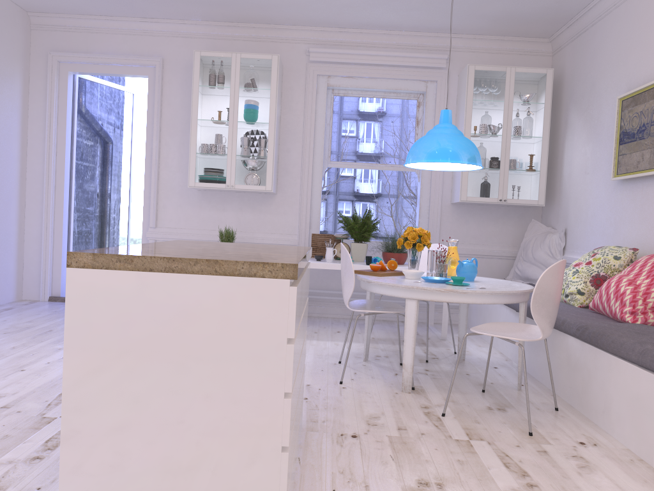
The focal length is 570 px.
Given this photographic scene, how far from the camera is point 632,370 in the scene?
2.60m

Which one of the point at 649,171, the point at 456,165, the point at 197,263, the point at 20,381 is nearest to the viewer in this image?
the point at 197,263

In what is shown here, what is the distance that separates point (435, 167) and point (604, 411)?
7.06 ft

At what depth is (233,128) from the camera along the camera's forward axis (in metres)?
5.43

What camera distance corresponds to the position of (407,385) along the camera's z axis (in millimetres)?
3296

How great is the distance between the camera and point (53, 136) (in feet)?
19.1

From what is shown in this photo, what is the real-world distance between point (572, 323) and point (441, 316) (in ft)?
8.69

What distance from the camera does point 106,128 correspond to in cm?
648

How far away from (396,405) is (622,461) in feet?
3.58

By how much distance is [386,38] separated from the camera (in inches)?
227

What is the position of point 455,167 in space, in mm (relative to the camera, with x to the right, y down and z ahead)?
(980, -591, 4312)

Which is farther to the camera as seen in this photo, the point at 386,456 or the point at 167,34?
the point at 167,34

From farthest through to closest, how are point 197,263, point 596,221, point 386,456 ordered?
point 596,221, point 386,456, point 197,263

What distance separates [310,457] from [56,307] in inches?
162

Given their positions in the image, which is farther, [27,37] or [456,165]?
[27,37]

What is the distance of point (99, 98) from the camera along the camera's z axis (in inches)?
251

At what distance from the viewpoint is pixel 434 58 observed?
5695 mm

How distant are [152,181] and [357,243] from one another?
2.24 m

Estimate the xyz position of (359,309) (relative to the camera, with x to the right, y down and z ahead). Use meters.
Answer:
(0.21, 0.41, 3.60)

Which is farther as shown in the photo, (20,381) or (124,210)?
(124,210)

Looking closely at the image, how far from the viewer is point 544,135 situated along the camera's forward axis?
541 cm

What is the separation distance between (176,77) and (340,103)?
1.70m

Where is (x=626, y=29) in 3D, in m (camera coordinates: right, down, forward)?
(2.28, -1.64, 4.31)
